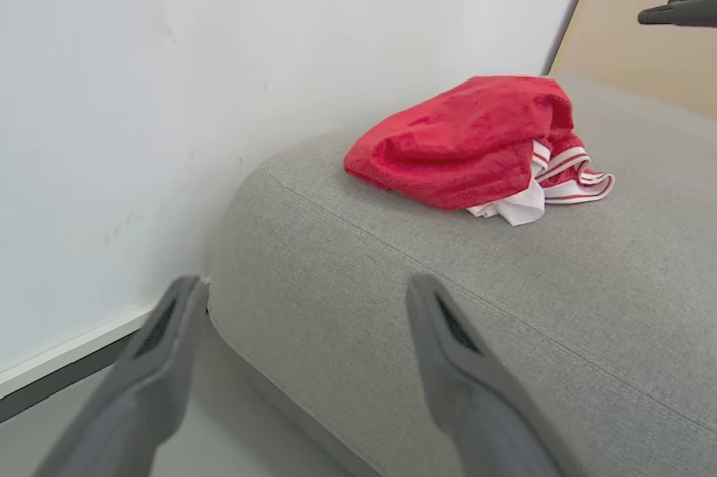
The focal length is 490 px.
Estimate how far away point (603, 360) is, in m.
0.357
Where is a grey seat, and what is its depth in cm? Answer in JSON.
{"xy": [630, 297], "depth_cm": 39.0}
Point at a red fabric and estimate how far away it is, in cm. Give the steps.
Position in the image: (442, 154)
Edge pixels: (380, 187), (569, 101)
Apparent size = √((569 - 380)² + (187 - 101)²) = 208 px
Physical size ≈ 18.2 cm
Depth = focal length · physical size / apparent size = 490 · 18.2 / 208 = 42.9 cm
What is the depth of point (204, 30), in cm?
54.4
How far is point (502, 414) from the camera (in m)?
0.070
